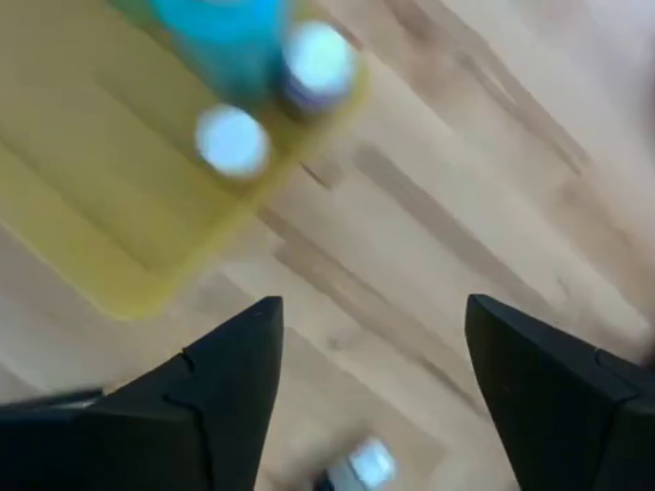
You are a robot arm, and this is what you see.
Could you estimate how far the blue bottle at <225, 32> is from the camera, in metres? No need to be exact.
Roughly 0.15 m from the viewpoint.
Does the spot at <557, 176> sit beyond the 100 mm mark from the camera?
yes
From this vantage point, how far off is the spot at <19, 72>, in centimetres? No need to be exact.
The camera is 27 cm from the spot at <19, 72>.
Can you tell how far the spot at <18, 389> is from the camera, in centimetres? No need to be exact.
Estimated at 30 cm.
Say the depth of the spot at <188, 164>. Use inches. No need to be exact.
About 11 in.
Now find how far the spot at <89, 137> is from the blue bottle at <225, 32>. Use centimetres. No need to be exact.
About 17 cm.
